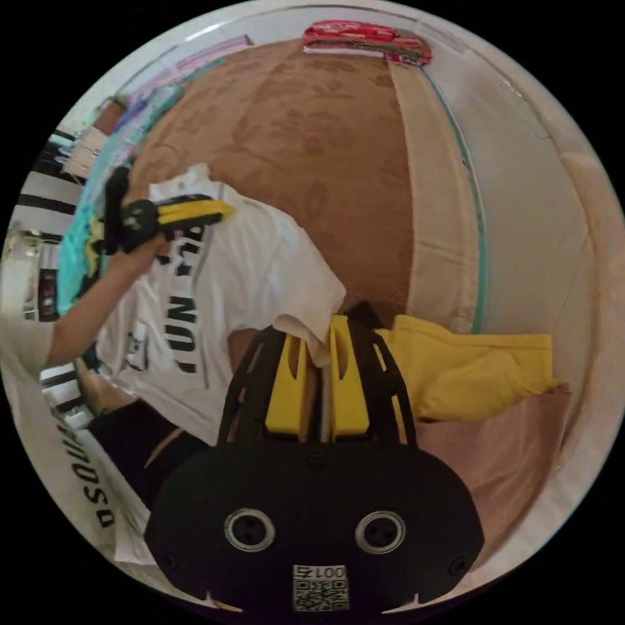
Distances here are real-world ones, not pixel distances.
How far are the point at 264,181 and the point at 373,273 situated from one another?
362 mm

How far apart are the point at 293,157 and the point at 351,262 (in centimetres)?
33.7

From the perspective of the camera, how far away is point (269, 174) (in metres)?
0.38

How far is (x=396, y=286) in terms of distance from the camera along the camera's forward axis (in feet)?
1.18

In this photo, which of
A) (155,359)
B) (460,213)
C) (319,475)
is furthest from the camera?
(155,359)

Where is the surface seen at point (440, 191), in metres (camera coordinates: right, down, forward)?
(0.318, -0.321, 0.328)

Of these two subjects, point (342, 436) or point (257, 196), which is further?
point (257, 196)

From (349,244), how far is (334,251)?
0.04 metres

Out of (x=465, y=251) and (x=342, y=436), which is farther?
(x=465, y=251)

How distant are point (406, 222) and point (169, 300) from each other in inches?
25.18

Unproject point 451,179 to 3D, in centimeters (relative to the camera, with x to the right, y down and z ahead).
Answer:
(36.7, -37.2, 31.8)

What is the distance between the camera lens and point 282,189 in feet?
1.25

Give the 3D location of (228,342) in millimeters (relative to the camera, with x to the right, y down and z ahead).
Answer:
(-206, 58, 410)

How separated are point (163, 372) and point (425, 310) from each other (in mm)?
754

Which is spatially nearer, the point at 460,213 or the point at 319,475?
the point at 319,475

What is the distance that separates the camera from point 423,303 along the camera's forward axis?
35.4 cm

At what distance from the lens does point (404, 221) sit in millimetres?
350

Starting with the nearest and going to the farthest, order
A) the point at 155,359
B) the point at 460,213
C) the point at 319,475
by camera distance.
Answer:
1. the point at 319,475
2. the point at 460,213
3. the point at 155,359

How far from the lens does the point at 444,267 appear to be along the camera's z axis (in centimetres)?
34.3

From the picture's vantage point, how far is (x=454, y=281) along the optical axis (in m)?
0.34

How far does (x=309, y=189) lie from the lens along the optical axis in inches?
14.68

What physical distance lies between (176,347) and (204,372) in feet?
0.38

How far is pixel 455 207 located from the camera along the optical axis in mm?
326
